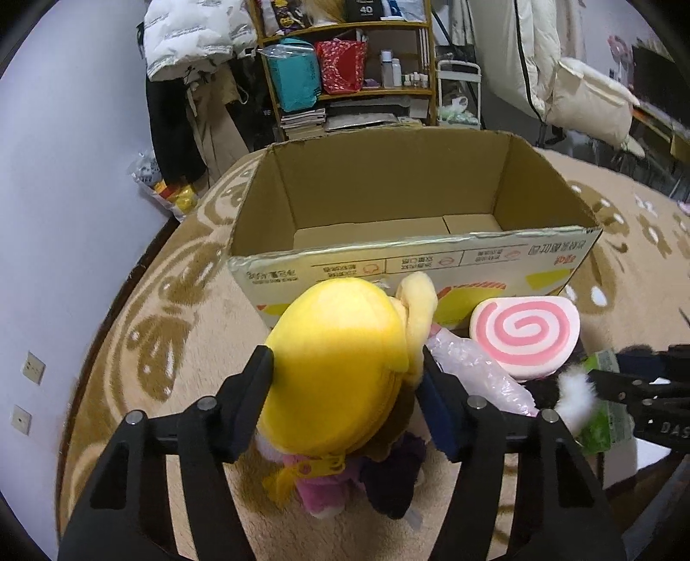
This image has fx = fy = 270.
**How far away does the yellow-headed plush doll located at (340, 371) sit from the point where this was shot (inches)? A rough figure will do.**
The camera sees the yellow-headed plush doll located at (340, 371) at a depth of 4 in.

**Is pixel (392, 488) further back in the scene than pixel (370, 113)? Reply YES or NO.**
NO

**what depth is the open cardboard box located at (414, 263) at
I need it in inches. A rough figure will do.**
The camera is separated from the open cardboard box located at (414, 263) by 5 in.

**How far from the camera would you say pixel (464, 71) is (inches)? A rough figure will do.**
The camera is separated from pixel (464, 71) by 29 in.

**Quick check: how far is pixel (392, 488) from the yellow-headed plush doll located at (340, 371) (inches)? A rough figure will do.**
From pixel (392, 488) to the yellow-headed plush doll located at (340, 371) it is 3 in.

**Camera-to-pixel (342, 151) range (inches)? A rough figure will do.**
In this image, the depth of pixel (342, 151) is roughly 9 in.

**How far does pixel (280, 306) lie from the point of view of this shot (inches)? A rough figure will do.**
The estimated depth of pixel (280, 306) from the camera is 6 in.

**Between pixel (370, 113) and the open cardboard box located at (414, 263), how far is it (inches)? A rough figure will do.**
From the open cardboard box located at (414, 263) to pixel (370, 113) it is 46 in.

